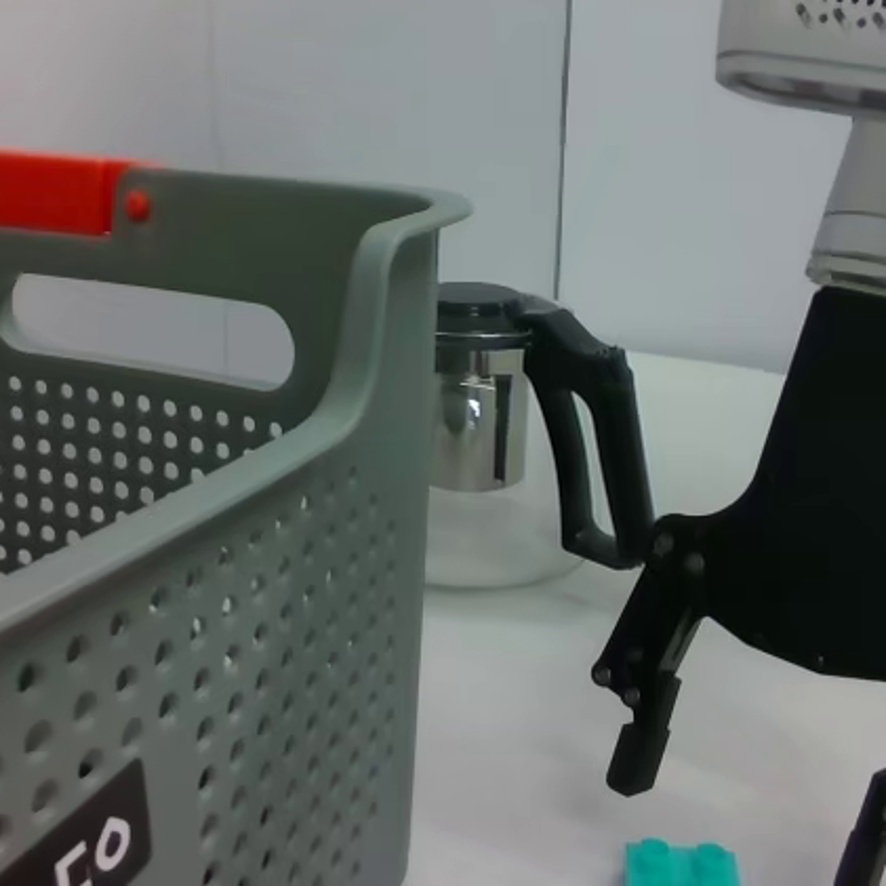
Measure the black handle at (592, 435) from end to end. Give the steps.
Physical span: about 10.6 cm
Edge pixels: (566, 312), (620, 567)
Span in the image = sqrt((620 - 566)^2 + (567 - 312)^2) = 261 px
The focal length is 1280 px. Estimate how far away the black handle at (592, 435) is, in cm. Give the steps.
Depth = focal length * physical span / span in the image = 1280 * 10.6 / 261 = 52.0 cm
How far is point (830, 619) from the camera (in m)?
0.330
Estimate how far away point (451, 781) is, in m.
0.411
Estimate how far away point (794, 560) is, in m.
0.333
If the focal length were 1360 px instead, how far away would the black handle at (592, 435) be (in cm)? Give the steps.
Depth = focal length * physical span / span in the image = 1360 * 10.6 / 261 = 55.2 cm
